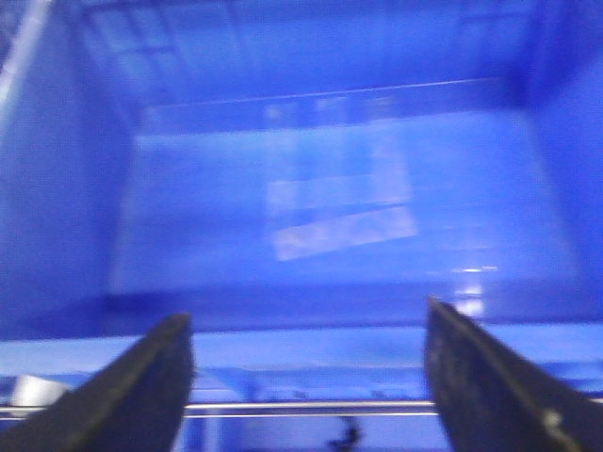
Operator: Estimate the depth separation of the spot at <252, 144> relative to the spot at <333, 404>. [inches] Return JSON.
Robot: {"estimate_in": 5.8}
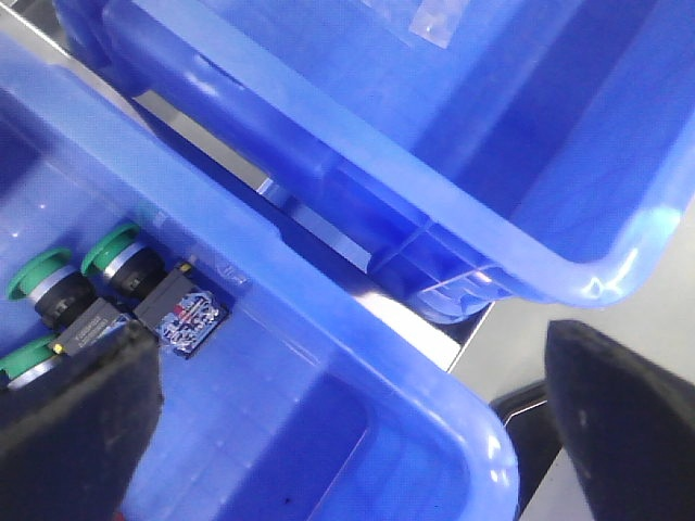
Operator: Estimate the depth separation of the spot at <299, 47> relative to the spot at <438, 255>. [inches] Return JSON.
Robot: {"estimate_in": 5.3}
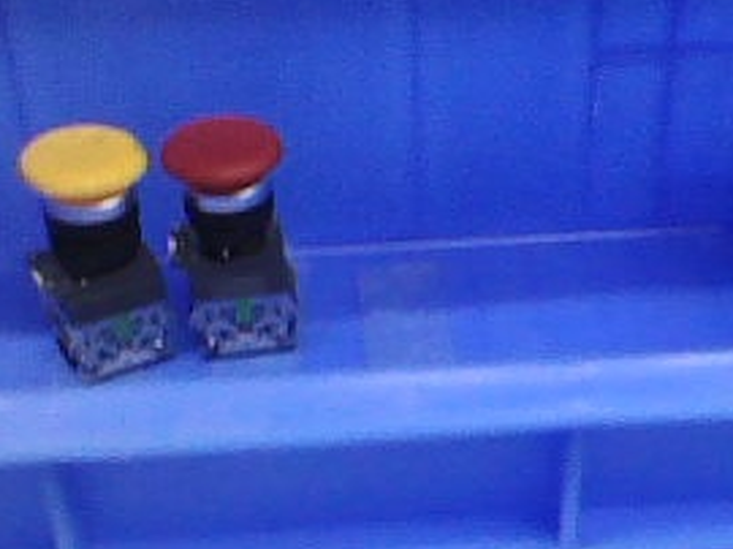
Operator: Estimate the depth separation of the spot at <530, 110> relative to the spot at <93, 466>. [inches] Return JSON.
Robot: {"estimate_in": 11.7}
